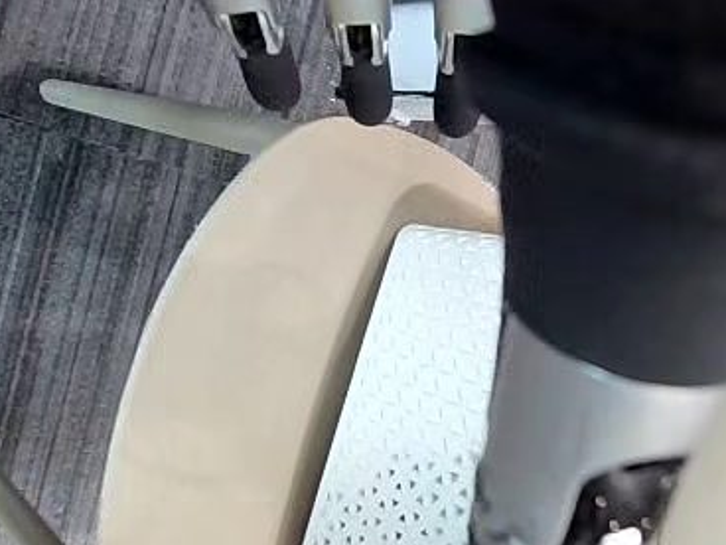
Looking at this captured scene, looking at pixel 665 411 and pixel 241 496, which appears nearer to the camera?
pixel 665 411

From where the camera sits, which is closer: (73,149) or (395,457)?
(395,457)

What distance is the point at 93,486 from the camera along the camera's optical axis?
0.695 metres

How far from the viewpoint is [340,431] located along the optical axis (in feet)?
1.117

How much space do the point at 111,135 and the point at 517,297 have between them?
0.624 meters

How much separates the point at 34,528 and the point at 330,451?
27.1cm

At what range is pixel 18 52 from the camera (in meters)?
0.550

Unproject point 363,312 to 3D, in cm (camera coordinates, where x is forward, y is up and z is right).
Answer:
(34.6, -2.3, 0.1)

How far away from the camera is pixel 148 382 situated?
0.276 metres

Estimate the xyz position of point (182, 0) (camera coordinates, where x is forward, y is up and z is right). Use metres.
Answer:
(0.621, 0.278, -0.183)

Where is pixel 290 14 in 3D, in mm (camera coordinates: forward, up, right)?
(705, 306, -84)

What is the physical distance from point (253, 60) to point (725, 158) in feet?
0.434

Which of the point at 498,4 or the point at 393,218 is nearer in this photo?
the point at 498,4

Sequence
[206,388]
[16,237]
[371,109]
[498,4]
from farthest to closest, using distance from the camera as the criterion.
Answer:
[16,237] → [206,388] → [371,109] → [498,4]

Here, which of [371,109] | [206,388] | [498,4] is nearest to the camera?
[498,4]

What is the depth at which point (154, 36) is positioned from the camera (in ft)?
2.014

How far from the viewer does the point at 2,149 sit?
0.563m

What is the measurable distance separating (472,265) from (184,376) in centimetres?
14.9

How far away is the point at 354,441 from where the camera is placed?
33.4 centimetres

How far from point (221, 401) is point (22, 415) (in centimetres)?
42.7

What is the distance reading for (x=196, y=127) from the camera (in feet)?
1.259

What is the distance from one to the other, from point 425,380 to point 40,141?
0.454 m

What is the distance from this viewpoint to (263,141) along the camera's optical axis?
320mm
